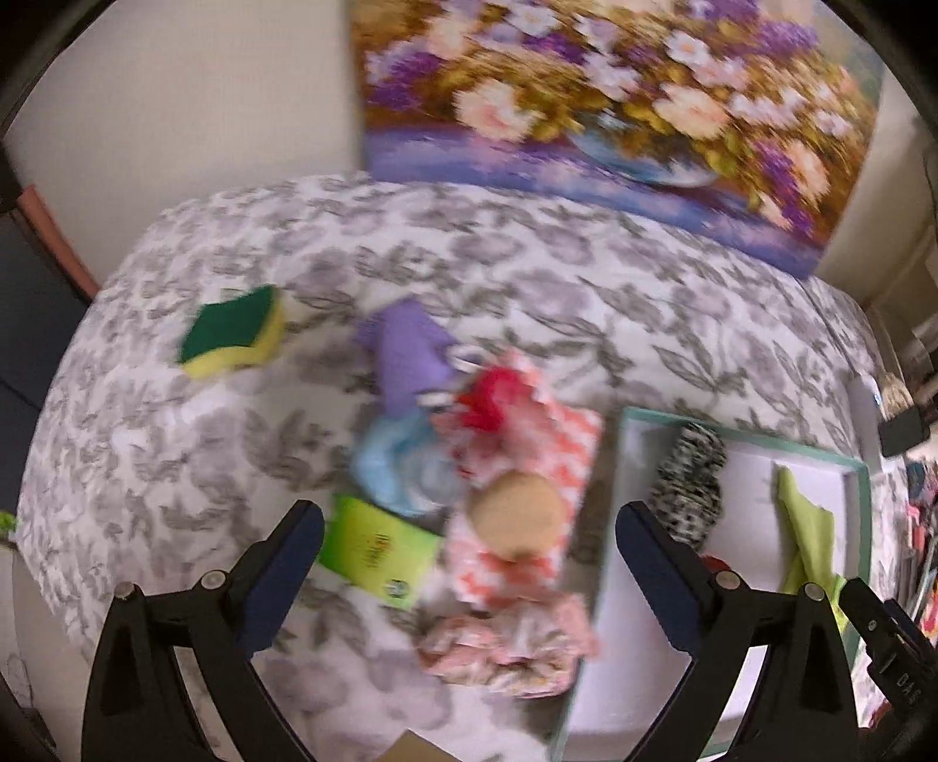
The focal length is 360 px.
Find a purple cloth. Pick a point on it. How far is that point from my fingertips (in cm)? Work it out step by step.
Where the fingertips would meet: at (466, 496), depth ~ 13.1 cm
Purple cloth: at (405, 352), depth ~ 21.9 cm
Forward = object depth - fingertip depth = 21.9 - 13.1 = 8.8 cm
Right of the fingertips ~ -3.8 cm
Down from the fingertips ~ -6.6 cm
Total distance = sqrt(forward**2 + right**2 + down**2) = sqrt(8.8**2 + (-3.8)**2 + (-6.6)**2) = 11.6 cm
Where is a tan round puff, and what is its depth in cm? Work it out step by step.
Location: (516, 516)
Opposite edges: (480, 541), (559, 492)
Apparent span = sqrt((559 - 480)**2 + (541 - 492)**2) = 93 px
Real span ~ 4.9 cm
Distance = focal length * real span / apparent span = 360 * 4.9 / 93 = 19.0 cm
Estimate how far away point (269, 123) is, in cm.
33.8
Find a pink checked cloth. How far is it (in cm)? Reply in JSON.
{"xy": [546, 422], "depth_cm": 18.4}
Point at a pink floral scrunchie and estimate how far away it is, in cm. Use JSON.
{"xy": [505, 645], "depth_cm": 15.5}
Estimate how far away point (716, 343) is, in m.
0.260
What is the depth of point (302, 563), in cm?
9.1
